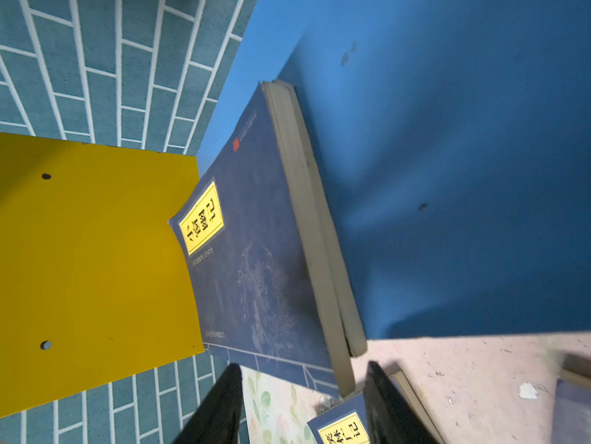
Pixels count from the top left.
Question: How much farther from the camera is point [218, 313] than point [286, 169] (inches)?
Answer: 3.3 inches.

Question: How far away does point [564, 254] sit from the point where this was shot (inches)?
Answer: 2.3 inches.

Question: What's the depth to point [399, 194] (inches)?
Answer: 3.6 inches.

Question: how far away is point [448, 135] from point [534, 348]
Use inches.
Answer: 7.2 inches.

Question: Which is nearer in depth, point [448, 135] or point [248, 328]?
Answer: Point [448, 135].

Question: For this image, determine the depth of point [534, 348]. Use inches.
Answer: 6.6 inches.

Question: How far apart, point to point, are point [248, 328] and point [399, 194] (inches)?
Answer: 4.4 inches.

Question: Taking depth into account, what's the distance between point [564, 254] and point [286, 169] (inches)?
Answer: 3.5 inches.

